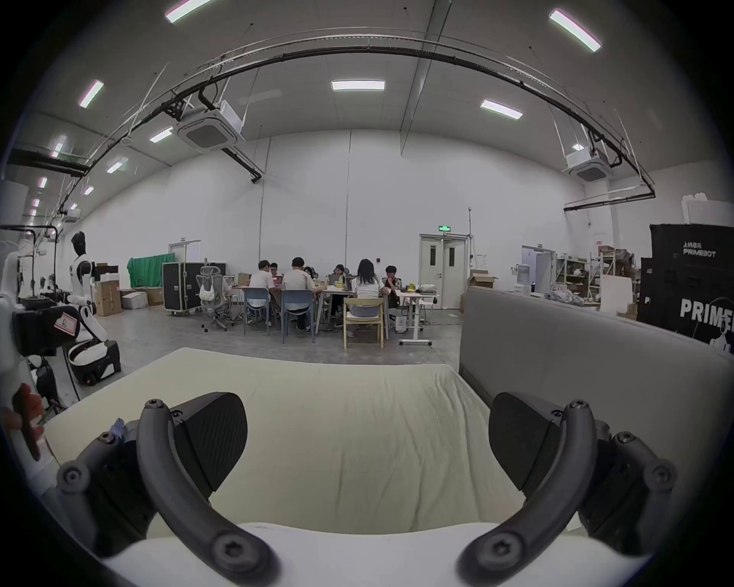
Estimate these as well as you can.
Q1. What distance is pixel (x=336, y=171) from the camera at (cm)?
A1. About 570 cm.

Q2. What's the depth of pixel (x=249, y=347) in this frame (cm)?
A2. About 278 cm.

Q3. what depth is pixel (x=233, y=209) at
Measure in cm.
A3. About 575 cm.

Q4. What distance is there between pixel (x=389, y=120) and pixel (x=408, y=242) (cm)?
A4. About 379 cm.

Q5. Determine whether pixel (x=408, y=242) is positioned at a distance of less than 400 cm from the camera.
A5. No.

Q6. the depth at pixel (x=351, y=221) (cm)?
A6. About 589 cm.

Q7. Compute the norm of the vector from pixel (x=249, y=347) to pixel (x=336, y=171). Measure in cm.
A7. About 531 cm.

